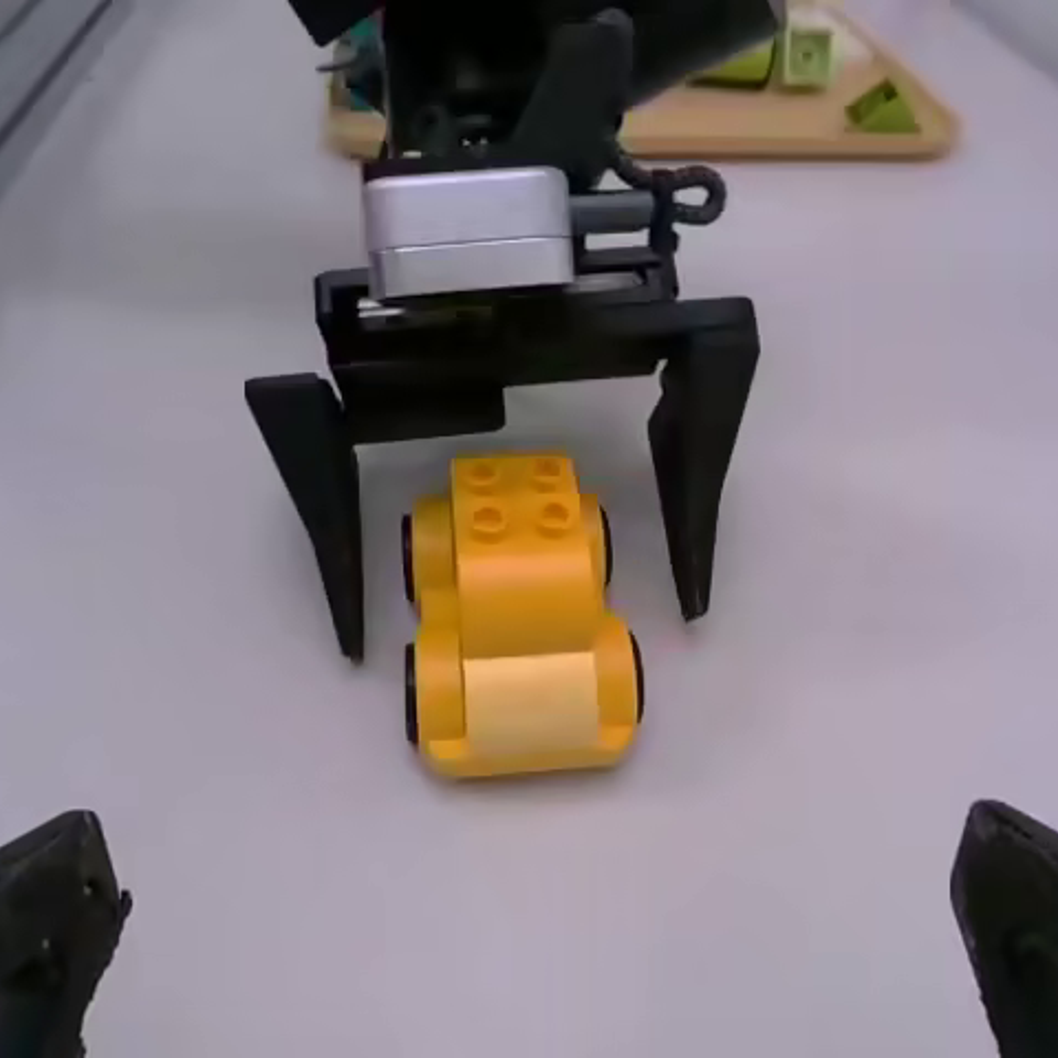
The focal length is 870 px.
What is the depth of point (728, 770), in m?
0.233
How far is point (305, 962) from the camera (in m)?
0.195
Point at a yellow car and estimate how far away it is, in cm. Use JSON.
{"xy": [523, 673], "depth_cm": 20.6}
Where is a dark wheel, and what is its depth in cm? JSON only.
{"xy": [411, 684], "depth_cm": 21.7}
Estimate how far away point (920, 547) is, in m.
0.292
